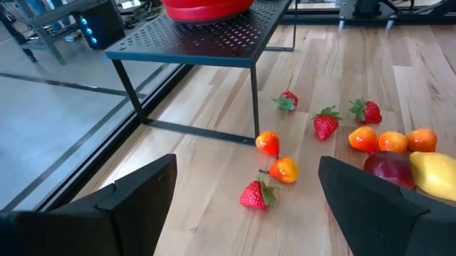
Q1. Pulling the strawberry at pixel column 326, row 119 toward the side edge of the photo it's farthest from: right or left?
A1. left

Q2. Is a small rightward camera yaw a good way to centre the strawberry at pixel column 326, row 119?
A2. yes

